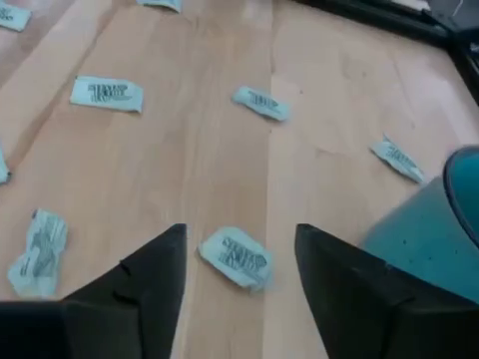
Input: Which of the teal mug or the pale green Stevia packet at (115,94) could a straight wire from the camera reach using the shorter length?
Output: The teal mug.
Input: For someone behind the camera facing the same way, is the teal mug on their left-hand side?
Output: No.
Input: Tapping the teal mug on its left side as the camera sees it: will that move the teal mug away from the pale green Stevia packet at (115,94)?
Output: Yes.
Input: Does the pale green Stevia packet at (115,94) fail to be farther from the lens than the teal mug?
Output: No.
